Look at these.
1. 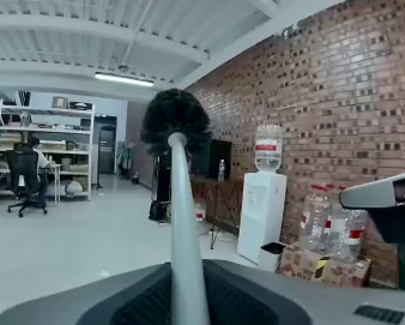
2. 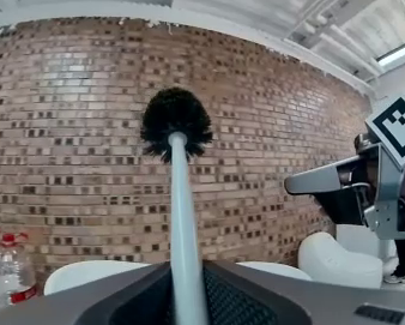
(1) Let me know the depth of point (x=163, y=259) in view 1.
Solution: Measured from the camera, point (x=163, y=259) in view 1 is 1.57m away.
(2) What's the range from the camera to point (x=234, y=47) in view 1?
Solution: Point (x=234, y=47) in view 1 is at a depth of 2.46m.
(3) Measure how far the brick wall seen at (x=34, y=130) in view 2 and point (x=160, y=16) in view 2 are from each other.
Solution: Point (x=160, y=16) in view 2 lies at a distance from the brick wall seen at (x=34, y=130) in view 2 of about 1.40m.
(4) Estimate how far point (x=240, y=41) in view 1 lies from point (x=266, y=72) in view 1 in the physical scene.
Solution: The Euclidean distance from point (x=266, y=72) in view 1 to point (x=240, y=41) in view 1 measures 0.79m.
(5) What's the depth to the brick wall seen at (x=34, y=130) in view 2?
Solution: Looking through the camera, the brick wall seen at (x=34, y=130) in view 2 is about 0.87m away.
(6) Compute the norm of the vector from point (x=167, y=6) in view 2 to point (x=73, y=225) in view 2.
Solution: The 3D distance between point (x=167, y=6) in view 2 and point (x=73, y=225) in view 2 comes to 1.99m.
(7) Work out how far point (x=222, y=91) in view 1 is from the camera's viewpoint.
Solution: Point (x=222, y=91) in view 1 appears at a camera distance of 2.70m.
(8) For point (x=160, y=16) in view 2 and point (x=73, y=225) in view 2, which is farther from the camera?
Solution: As for point (x=160, y=16) in view 2 and point (x=73, y=225) in view 2, the farther away is point (x=160, y=16) in view 2.
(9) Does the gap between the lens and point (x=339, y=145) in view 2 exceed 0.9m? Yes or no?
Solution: Yes.
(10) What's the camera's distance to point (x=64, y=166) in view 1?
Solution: The estimated depth of point (x=64, y=166) in view 1 from the camera is 3.16m.
